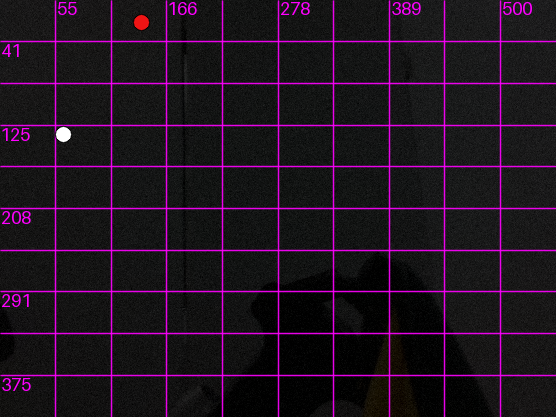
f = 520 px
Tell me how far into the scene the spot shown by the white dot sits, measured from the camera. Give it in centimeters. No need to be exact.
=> 72 cm
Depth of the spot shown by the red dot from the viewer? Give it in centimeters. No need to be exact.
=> 80 cm
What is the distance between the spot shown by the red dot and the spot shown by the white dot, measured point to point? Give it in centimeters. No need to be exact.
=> 22 cm
